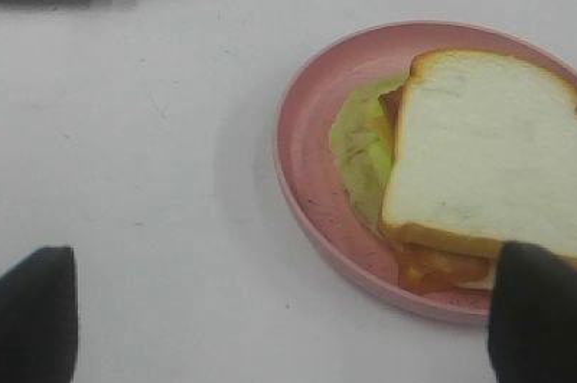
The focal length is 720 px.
In this picture, how far from the camera is the pink plate at (309,115)?
44.8 centimeters

Could you estimate how far the sandwich at (486,166) is from the camera?
37.5 centimeters

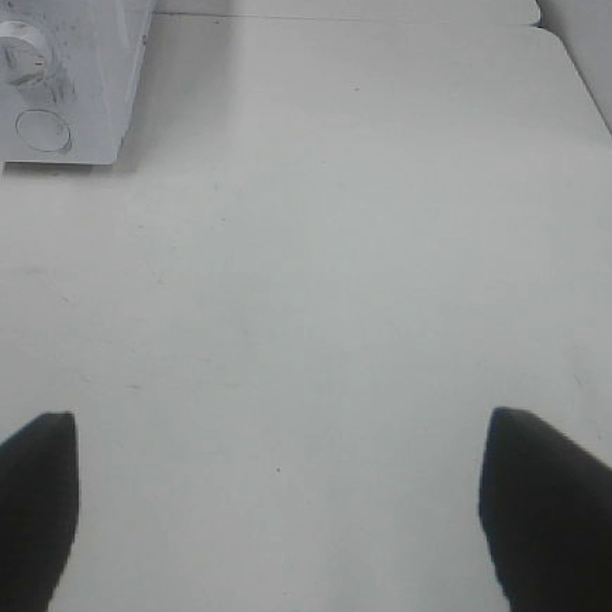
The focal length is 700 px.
In this picture, how far from the camera is the microwave at (44,66)?
43.2 centimeters

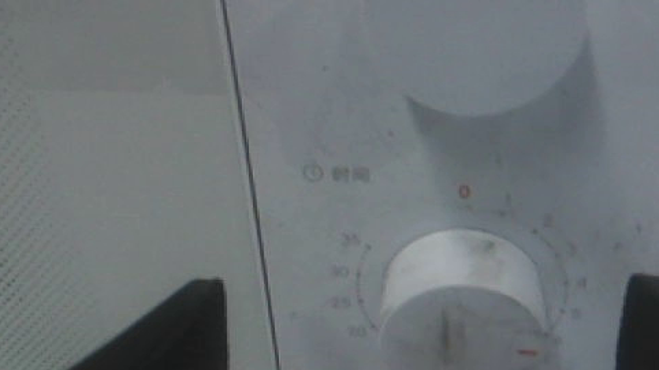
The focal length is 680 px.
In this picture, how far from the camera is the power knob at (475,11)?
10.8 centimeters

